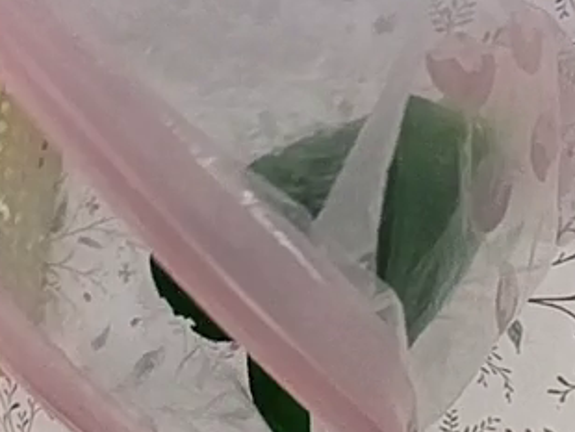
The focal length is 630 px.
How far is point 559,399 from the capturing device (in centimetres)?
31.1

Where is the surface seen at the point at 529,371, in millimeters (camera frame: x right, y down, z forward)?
(128, 88, 320)

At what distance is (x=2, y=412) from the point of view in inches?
19.04

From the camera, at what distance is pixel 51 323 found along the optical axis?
1.547 ft

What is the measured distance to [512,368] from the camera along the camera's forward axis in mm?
325

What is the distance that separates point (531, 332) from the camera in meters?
0.323

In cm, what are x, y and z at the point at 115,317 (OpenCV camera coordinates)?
(-12.4, 7.4, 44.4)

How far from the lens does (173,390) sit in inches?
16.29

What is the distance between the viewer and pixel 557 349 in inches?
12.43

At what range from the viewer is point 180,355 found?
1.363 feet
